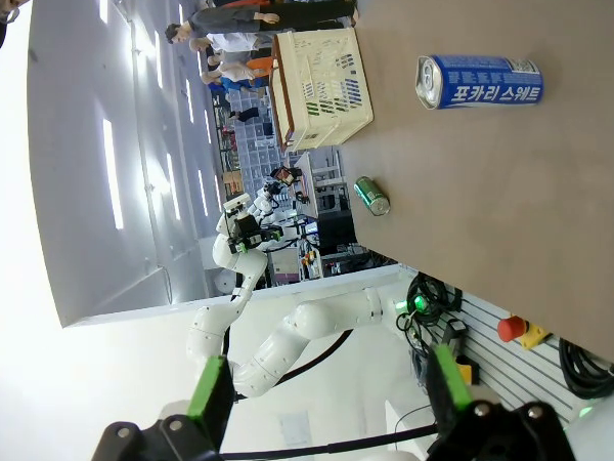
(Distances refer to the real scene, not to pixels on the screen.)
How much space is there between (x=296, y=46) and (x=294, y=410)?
1.162 m

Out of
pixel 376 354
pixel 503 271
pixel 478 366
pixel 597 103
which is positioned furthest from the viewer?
pixel 376 354

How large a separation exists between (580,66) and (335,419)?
1.300m

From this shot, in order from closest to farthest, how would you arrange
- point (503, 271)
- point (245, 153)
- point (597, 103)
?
1. point (597, 103)
2. point (503, 271)
3. point (245, 153)

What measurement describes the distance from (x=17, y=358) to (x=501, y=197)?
1.931 m

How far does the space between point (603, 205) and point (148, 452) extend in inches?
15.76

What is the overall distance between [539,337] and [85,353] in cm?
153.5

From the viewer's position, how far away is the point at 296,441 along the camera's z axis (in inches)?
48.42

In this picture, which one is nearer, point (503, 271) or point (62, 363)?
point (503, 271)

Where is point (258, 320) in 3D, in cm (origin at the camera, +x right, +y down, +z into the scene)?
(-16.3, 30.1, 122.2)

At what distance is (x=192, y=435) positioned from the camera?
0.085 meters

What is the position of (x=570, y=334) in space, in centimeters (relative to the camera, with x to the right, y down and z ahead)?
(31.2, 11.8, 35.0)

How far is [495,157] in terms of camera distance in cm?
48.2

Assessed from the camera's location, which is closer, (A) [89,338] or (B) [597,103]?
(B) [597,103]

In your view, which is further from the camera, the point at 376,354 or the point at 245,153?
the point at 245,153

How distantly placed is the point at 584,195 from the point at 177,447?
1.334ft

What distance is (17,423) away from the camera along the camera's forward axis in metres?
1.262

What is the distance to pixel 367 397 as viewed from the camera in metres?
1.244

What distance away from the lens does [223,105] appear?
4.987m

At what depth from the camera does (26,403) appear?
1.273m

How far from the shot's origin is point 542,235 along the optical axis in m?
0.401

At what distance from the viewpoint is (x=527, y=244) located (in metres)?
0.440

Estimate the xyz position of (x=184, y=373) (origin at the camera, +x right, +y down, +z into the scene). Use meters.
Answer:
(-0.452, 0.529, 1.264)
